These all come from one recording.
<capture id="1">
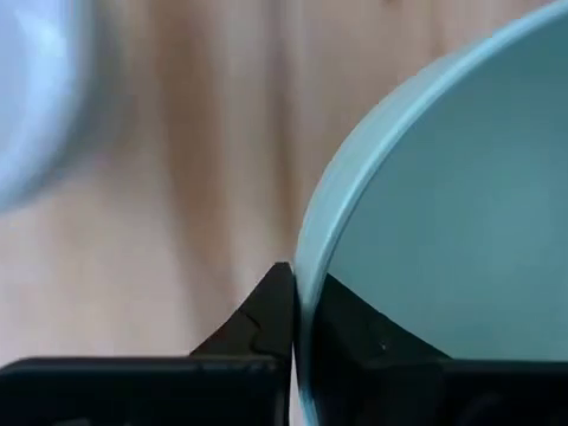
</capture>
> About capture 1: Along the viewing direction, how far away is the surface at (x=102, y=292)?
approximately 10.0 inches
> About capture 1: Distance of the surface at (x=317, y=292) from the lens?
approximately 3.3 inches
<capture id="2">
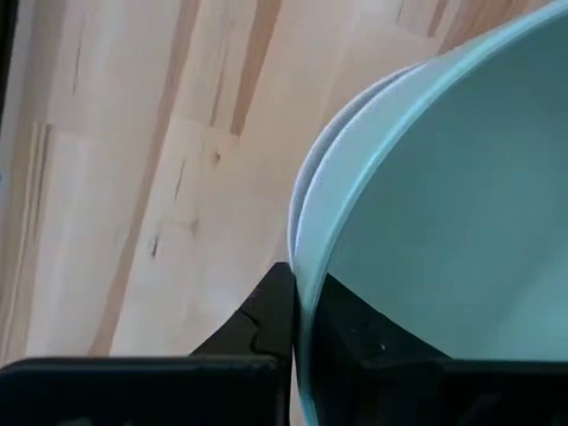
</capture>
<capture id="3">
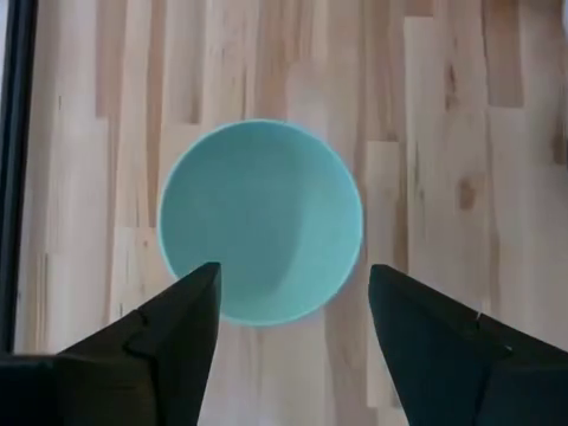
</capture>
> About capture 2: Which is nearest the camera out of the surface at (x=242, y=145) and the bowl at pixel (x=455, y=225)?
the bowl at pixel (x=455, y=225)
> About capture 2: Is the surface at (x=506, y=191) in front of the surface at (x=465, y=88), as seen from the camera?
no
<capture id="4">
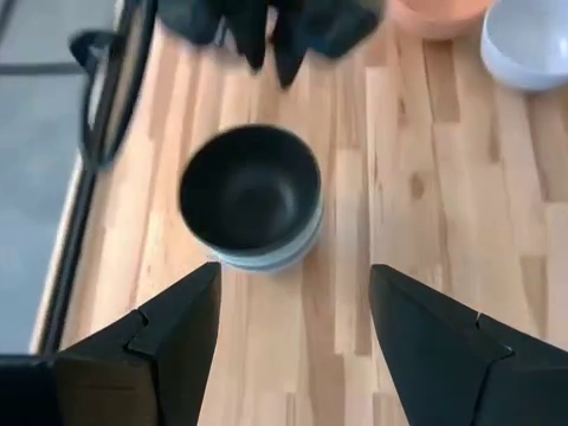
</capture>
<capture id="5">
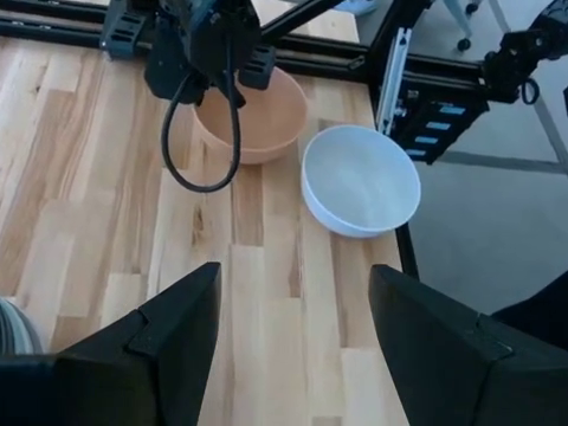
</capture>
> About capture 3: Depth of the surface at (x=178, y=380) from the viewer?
approximately 2.8 inches
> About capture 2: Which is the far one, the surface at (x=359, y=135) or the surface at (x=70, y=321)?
the surface at (x=70, y=321)
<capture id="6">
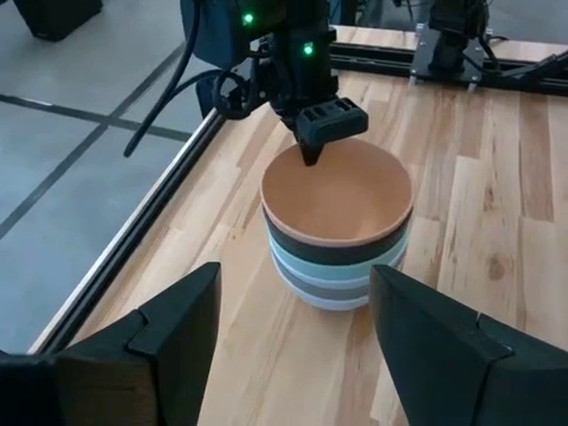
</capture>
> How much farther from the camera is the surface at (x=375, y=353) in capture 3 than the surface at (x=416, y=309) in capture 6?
12.5 inches
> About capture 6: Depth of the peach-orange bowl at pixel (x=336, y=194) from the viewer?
approximately 15.7 inches
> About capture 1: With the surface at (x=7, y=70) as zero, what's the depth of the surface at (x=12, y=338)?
approximately 2.2 inches
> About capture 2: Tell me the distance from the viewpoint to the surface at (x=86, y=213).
approximately 9.2 inches
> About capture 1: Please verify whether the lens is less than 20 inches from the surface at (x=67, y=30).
yes
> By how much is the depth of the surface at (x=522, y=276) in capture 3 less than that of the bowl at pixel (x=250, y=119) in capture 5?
5.4 inches
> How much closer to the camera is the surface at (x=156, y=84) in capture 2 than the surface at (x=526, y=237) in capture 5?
56.7 inches
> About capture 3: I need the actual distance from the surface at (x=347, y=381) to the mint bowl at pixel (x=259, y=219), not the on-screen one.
approximately 7.6 inches
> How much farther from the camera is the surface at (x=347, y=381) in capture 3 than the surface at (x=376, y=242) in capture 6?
2.6 inches
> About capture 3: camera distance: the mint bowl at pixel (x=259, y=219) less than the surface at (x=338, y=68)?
yes
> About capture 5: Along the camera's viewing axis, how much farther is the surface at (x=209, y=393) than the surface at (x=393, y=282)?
approximately 11.5 inches
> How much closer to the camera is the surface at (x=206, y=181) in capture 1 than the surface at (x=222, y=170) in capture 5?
10.3 inches
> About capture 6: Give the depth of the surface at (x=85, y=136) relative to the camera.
approximately 83.8 inches
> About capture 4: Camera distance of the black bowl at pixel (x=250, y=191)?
approximately 17.3 inches
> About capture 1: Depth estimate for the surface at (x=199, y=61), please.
approximately 9.2 inches
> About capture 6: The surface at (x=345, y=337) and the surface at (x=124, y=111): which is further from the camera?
the surface at (x=124, y=111)
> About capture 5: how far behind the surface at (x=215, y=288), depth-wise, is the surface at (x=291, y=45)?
approximately 21.1 inches
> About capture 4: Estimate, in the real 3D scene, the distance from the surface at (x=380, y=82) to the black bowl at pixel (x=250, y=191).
approximately 11.6 inches
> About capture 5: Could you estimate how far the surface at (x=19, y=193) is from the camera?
approximately 17.0 inches
